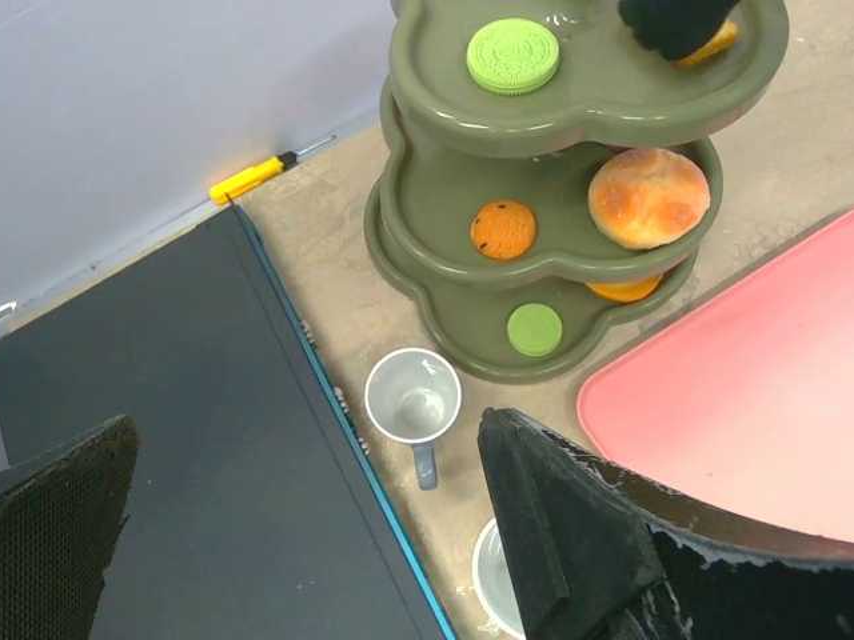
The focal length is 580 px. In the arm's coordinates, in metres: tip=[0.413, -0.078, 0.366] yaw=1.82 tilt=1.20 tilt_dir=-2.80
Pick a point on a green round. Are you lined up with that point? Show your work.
Green round: at (514, 46)
Spot straight below the gripper: (429, 503)
Offset right in the picture ≈ 0.073 m
Offset up in the picture ≈ 0.199 m
Picture right, in the arm's axes = (cos(yaw), sin(yaw)) = (cos(1.82), sin(1.82)) = (-0.247, 0.969)
Picture up, in the arm's axes = (-sin(yaw), cos(yaw)) = (-0.969, -0.247)
Move = offset right · picture right + offset up · picture up = 0.073 · (-0.247, 0.969) + 0.199 · (-0.969, -0.247) = (-0.211, 0.022) m
New position = tip + move = (0.413, -0.078) + (-0.211, 0.022) = (0.202, -0.056) m
Distance to move = √((-0.211)² + 0.022²) = 0.212 m
Lined up (within 0.02 m)? 0.212 ≥ 0.02, so no
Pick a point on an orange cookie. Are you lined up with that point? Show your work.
Orange cookie: at (502, 223)
Spot straight below the gripper: (429, 503)
Offset right in the picture ≈ 0.068 m
Offset up in the picture ≈ 0.165 m
Picture right, in the arm's axes = (cos(yaw), sin(yaw)) = (cos(1.82), sin(1.82)) = (-0.247, 0.969)
Picture up, in the arm's axes = (-sin(yaw), cos(yaw)) = (-0.969, -0.247)
Move = offset right · picture right + offset up · picture up = 0.068 · (-0.247, 0.969) + 0.165 · (-0.969, -0.247) = (-0.177, 0.025) m
New position = tip + move = (0.413, -0.078) + (-0.177, 0.025) = (0.236, -0.053) m
Distance to move = √((-0.177)² + 0.025²) = 0.179 m
Lined up (within 0.02 m)? 0.179 ≥ 0.02, so no
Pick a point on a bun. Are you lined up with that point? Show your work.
Bun: at (651, 199)
Spot straight below the gripper: (429, 503)
Offset right in the picture ≈ 0.151 m
Offset up in the picture ≈ 0.158 m
Picture right, in the arm's axes = (cos(yaw), sin(yaw)) = (cos(1.82), sin(1.82)) = (-0.247, 0.969)
Picture up, in the arm's axes = (-sin(yaw), cos(yaw)) = (-0.969, -0.247)
Move = offset right · picture right + offset up · picture up = 0.151 · (-0.247, 0.969) + 0.158 · (-0.969, -0.247) = (-0.190, 0.107) m
New position = tip + move = (0.413, -0.078) + (-0.190, 0.107) = (0.223, 0.029) m
Distance to move = √((-0.190)² + 0.107²) = 0.218 m
Lined up (within 0.02 m)? 0.218 ≥ 0.02, so no
